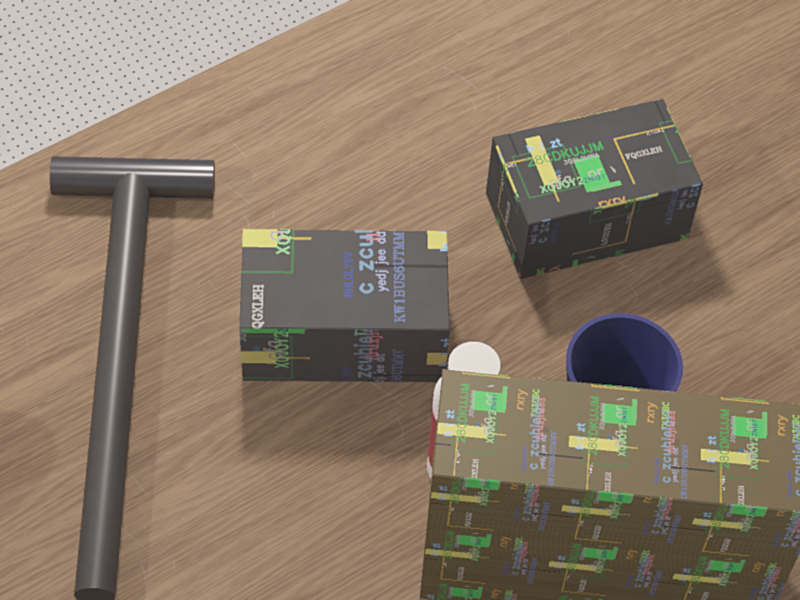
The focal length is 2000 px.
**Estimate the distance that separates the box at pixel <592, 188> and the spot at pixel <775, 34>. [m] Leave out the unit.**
0.25

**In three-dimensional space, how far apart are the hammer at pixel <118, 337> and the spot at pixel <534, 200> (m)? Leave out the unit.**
0.28

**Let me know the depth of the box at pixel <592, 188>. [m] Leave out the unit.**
1.31

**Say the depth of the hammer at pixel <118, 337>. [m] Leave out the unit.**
1.29

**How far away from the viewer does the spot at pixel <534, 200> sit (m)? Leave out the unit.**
1.31

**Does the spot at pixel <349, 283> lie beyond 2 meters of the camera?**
No.

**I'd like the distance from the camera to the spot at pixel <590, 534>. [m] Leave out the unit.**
1.13

